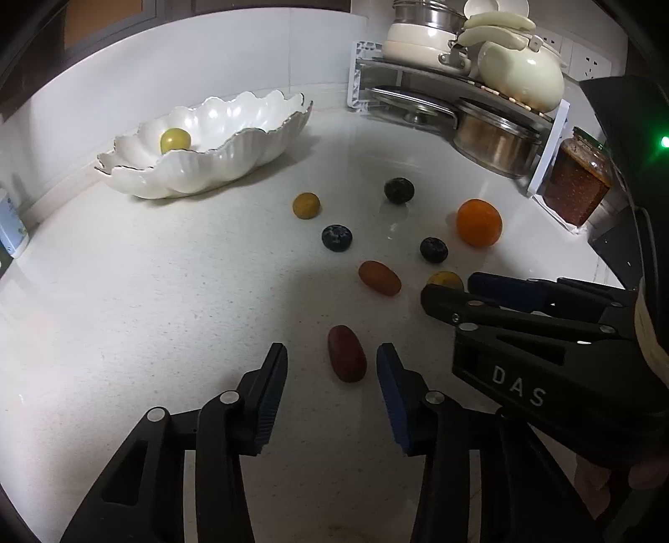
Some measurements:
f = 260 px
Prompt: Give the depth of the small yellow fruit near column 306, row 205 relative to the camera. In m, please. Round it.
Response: 0.20 m

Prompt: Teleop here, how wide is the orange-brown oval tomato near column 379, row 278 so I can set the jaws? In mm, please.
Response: 18 mm

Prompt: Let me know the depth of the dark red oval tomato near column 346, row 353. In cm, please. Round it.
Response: 13 cm

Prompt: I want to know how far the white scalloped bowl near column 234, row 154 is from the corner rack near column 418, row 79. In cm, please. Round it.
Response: 57 cm

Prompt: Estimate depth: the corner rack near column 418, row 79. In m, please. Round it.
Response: 0.46 m

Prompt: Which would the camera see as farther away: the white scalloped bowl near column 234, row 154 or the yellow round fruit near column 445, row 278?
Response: the white scalloped bowl

